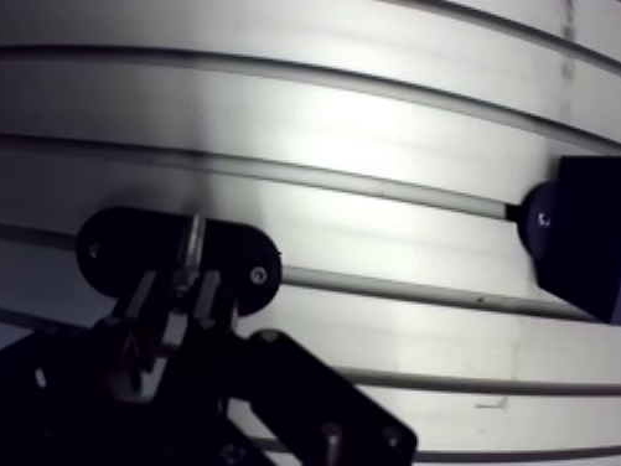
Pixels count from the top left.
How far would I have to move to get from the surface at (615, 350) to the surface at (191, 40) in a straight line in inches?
12.3
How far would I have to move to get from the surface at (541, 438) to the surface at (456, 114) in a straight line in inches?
8.3
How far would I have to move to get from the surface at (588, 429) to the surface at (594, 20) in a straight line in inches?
10.3
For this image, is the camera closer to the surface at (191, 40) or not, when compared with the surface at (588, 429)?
yes
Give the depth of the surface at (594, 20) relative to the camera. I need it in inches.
8.9
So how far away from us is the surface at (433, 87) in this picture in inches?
8.9
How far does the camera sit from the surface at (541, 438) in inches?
10.4
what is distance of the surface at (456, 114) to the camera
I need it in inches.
9.1
